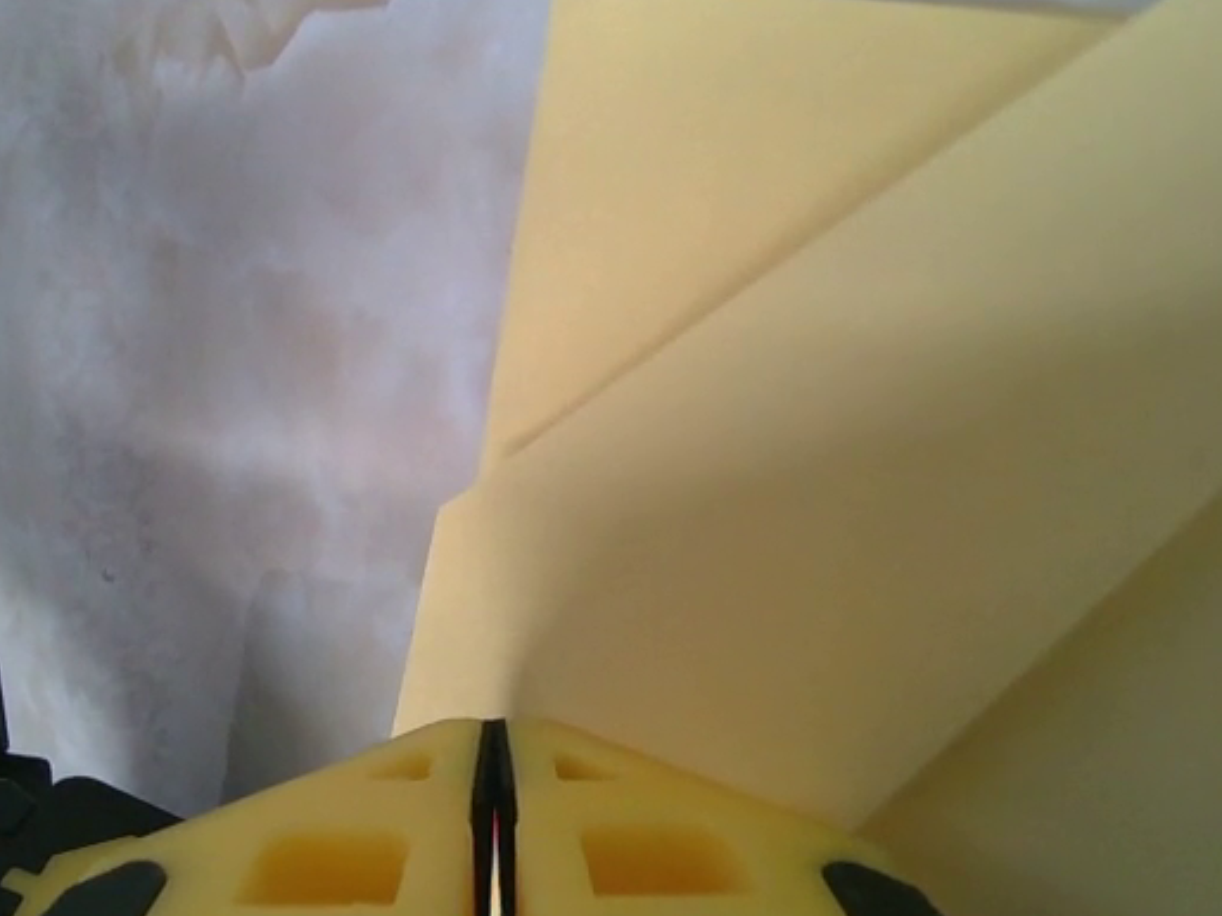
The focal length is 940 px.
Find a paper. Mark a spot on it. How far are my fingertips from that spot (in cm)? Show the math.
Where the fingertips would meet: pixel (497, 763), depth ~ 9.3 cm
Paper: pixel (767, 568), depth ~ 7.3 cm
Forward = object depth - fingertip depth = 7.3 - 9.3 = -2.0 cm
Right of the fingertips ~ 2.1 cm
Down from the fingertips ~ -2.3 cm
Distance = sqrt(forward**2 + right**2 + down**2) = sqrt((-2.0)**2 + 2.1**2 + (-2.3)**2) = 3.7 cm
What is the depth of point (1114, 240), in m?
0.06
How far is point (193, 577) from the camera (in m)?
0.17
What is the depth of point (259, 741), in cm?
15.5
